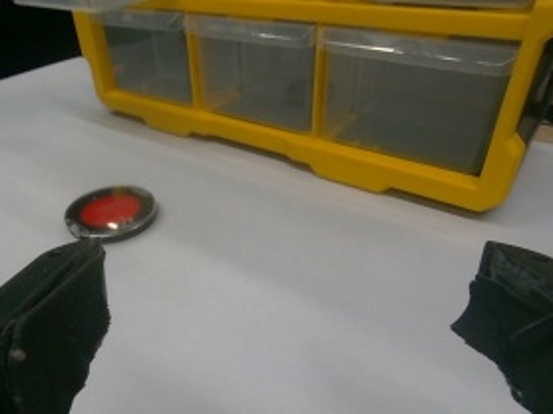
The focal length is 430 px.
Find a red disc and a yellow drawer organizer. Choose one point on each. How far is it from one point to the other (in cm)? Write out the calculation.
Red disc: pixel (112, 209), depth ≈ 29.5 cm
Yellow drawer organizer: pixel (376, 90), depth ≈ 28.6 cm
Offset in the image plane ≈ 19.4 cm
Depth offset = 29.5 - 28.6 = 0.9 cm
Distance = √(offset in the image plane² + depth offset²) = √(19.4² + 0.9²) = 19.4 cm
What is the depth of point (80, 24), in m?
0.417
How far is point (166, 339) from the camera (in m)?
0.212
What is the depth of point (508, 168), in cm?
25.2
